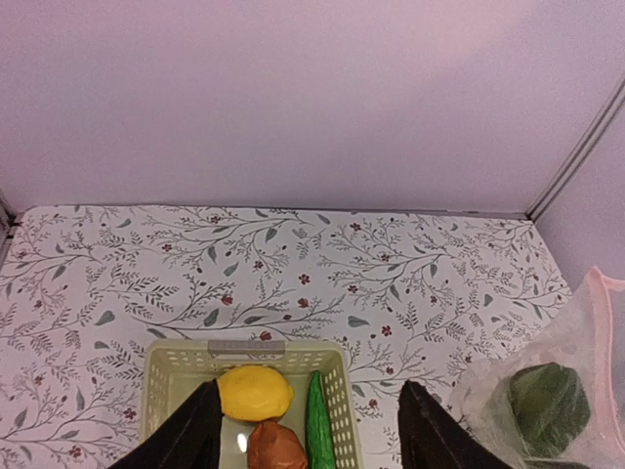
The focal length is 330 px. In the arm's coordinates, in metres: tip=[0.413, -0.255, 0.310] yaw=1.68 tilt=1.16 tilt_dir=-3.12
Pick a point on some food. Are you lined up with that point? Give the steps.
Food: pixel (276, 448)
Going straight down, the gripper lands at: (257, 443)
Error right in the image ≈ 0.019 m
Error up in the image ≈ -0.004 m
Image right, in the arm's axes = (cos(yaw), sin(yaw)) = (cos(1.68), sin(1.68)) = (-0.109, 0.994)
Image up, in the arm's axes = (-sin(yaw), cos(yaw)) = (-0.994, -0.109)
Move = error right × image right + error up × image up = 0.019 × (-0.109, 0.994) + (-0.004) × (-0.994, -0.109) = (0.002, 0.019) m
Target = tip + move = (0.413, -0.255) + (0.002, 0.019) = (0.415, -0.236) m
Length of the move = √(0.002² + 0.019²) = 0.019 m
Lined up (within 0.02 m)? 0.019 < 0.02, so yes
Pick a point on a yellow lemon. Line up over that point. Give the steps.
Yellow lemon: pixel (257, 395)
Going straight down, the gripper lands at: (257, 443)
Error right in the image ≈ -0.003 m
Error up in the image ≈ 0.053 m
Image right, in the arm's axes = (cos(yaw), sin(yaw)) = (cos(1.68), sin(1.68)) = (-0.109, 0.994)
Image up, in the arm's axes = (-sin(yaw), cos(yaw)) = (-0.994, -0.109)
Move = error right × image right + error up × image up = -0.003 × (-0.109, 0.994) + 0.053 × (-0.994, -0.109) = (-0.052, -0.009) m
Target = tip + move = (0.413, -0.255) + (-0.052, -0.009) = (0.361, -0.264) m
Length of the move = √((-0.052)² + (-0.009)²) = 0.053 m
Lined up before the move (within 0.02 m)? 0.053 ≥ 0.02, so no
